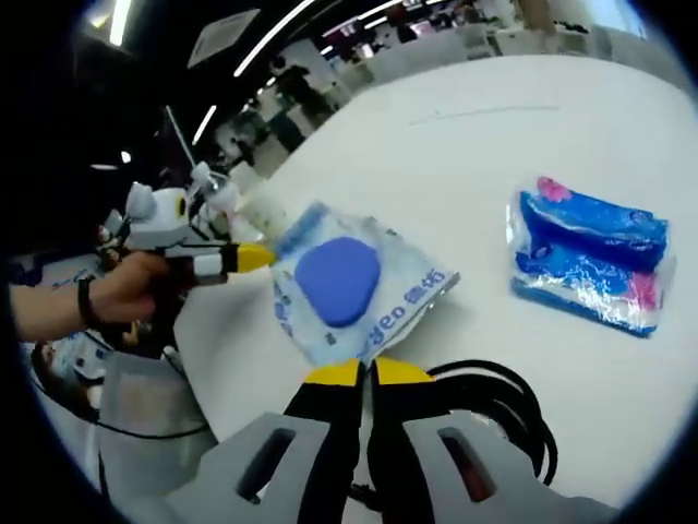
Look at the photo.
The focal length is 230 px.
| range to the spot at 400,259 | 15.8 centimeters |
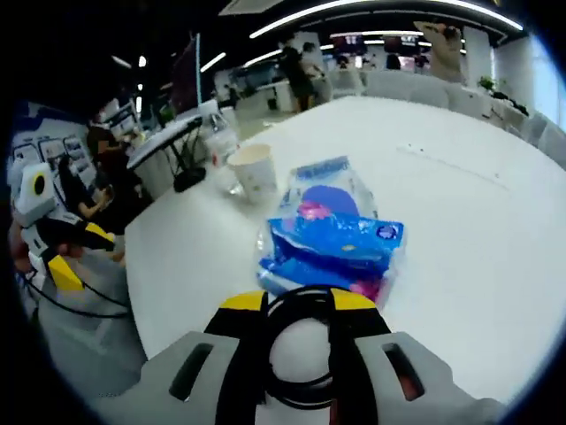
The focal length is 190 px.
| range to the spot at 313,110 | 73.5 centimeters |
